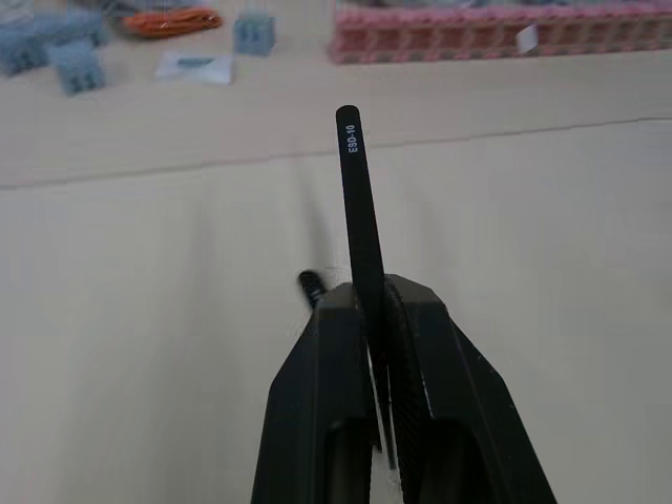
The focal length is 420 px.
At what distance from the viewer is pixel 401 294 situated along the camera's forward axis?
7.9 centimetres

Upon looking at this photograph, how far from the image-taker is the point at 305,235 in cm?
19.2

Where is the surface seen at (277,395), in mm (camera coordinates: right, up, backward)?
(-9, -23, -64)

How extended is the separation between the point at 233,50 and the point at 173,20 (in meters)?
0.051

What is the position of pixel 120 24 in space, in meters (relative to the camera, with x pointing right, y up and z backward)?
(-0.181, 0.189, -0.343)

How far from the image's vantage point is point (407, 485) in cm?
7.2

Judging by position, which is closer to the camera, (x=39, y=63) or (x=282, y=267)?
(x=282, y=267)

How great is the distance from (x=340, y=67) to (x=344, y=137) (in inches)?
9.17

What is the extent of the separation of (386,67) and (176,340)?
10.46 inches

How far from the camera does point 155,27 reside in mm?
312

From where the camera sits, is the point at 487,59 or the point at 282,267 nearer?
the point at 282,267

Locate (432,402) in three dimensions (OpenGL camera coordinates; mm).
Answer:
(14, -22, -60)

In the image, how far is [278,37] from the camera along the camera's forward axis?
1.136 feet

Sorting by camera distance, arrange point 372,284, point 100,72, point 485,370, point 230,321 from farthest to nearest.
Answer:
point 100,72 → point 230,321 → point 372,284 → point 485,370

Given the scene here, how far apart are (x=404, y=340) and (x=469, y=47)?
1.081 ft

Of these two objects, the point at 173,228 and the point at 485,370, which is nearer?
the point at 485,370

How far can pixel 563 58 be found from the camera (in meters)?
0.349

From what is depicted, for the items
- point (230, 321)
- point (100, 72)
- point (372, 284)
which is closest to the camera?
point (372, 284)

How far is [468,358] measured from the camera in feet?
0.219

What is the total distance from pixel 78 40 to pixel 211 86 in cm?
10.2

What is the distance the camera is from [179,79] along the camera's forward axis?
0.292m

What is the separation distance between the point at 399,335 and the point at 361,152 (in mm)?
55

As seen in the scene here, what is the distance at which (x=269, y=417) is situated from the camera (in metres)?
0.062
